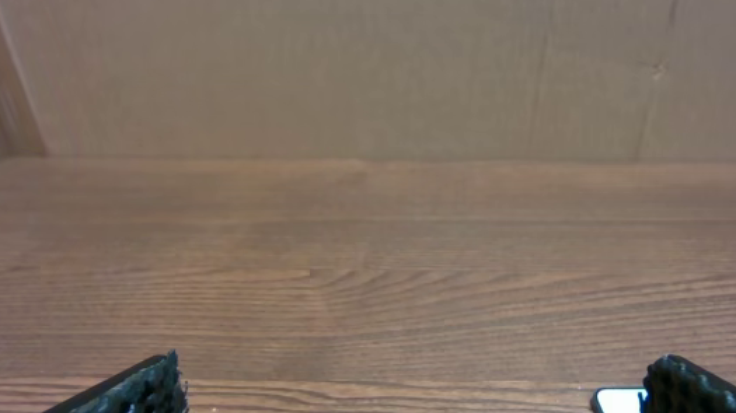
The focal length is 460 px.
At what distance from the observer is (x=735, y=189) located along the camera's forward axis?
513 mm

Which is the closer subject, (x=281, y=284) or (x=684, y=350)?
(x=684, y=350)

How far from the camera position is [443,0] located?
1.760 feet

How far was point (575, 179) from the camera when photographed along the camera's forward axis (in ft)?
1.79

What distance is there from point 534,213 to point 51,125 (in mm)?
643

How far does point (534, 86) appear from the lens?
568 mm

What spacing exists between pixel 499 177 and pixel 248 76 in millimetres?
342

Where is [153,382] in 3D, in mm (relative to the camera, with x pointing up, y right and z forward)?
(-31, -38, 82)

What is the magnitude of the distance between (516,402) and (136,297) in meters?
0.31

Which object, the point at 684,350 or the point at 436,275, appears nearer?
the point at 684,350

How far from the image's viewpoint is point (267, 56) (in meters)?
0.58

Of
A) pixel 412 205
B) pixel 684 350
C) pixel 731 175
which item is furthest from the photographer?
pixel 731 175

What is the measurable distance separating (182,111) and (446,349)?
1.587ft

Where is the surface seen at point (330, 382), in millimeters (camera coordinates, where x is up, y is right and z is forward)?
(-117, -25, 299)

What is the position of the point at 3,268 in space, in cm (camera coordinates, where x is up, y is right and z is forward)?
(-5.7, -33.1, 43.4)

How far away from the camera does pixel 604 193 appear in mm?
515

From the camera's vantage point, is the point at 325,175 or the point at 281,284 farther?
the point at 325,175

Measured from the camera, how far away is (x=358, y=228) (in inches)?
18.42

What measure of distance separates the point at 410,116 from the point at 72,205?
1.352 ft

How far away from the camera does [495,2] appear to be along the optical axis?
531mm

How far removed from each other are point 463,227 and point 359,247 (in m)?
0.11

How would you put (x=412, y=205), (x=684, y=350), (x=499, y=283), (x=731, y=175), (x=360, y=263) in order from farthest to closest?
(x=731, y=175) > (x=412, y=205) > (x=360, y=263) > (x=499, y=283) > (x=684, y=350)

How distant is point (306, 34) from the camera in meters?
0.57
